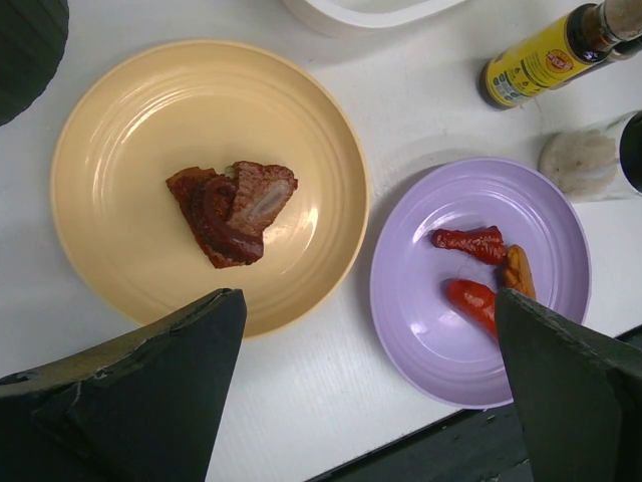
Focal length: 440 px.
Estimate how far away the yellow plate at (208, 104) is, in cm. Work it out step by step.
Actual size ≈ 19.8 cm
Edges: (52, 167), (367, 204)
Size in pixels = √((367 - 52)² + (204 - 167)²) = 317 px
Depth = focal length · actual size / size in pixels = 440 · 19.8 / 317 = 27.5 cm
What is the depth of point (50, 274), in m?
0.282
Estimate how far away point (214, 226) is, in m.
0.263
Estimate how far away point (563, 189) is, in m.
0.375
